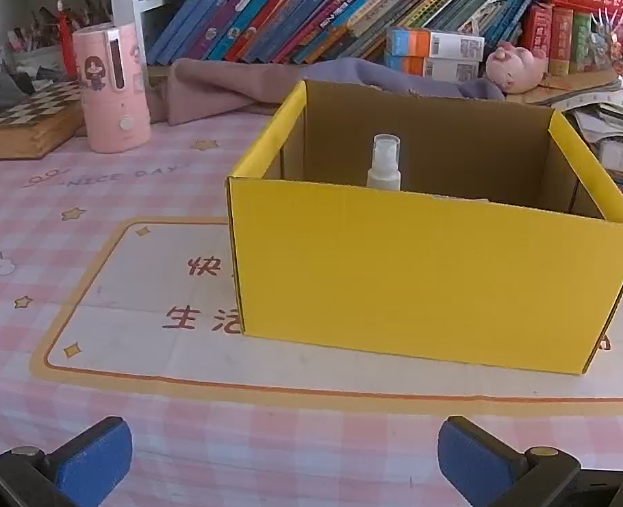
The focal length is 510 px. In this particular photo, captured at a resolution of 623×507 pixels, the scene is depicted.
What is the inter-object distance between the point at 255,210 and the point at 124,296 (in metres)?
0.157

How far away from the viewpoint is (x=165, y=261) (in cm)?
41.8

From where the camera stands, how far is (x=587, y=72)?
2.296ft

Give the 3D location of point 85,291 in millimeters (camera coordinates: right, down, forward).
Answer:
(-181, 28, 383)

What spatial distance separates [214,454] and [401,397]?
0.390 feet

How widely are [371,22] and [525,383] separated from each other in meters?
0.657

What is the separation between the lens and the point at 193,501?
0.312 metres

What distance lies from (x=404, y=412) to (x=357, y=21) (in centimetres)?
67.8

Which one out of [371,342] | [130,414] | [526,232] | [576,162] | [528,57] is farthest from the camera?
[528,57]

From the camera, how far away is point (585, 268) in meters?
0.268

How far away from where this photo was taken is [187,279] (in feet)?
1.306

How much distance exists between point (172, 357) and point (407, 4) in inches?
26.88

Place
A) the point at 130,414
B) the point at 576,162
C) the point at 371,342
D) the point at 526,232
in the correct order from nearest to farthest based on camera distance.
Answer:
the point at 526,232
the point at 130,414
the point at 371,342
the point at 576,162

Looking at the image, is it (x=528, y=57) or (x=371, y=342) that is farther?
(x=528, y=57)

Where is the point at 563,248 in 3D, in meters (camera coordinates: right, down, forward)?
(0.142, -0.005, 0.264)

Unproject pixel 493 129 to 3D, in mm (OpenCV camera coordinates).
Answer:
(167, -115, 441)

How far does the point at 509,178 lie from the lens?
0.463 meters

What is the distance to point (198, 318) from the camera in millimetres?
358

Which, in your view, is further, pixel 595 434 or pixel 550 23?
pixel 550 23

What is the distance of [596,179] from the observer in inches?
12.52

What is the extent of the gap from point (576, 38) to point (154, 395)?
0.852m

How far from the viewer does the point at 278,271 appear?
1.013 feet

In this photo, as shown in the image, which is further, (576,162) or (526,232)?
(576,162)
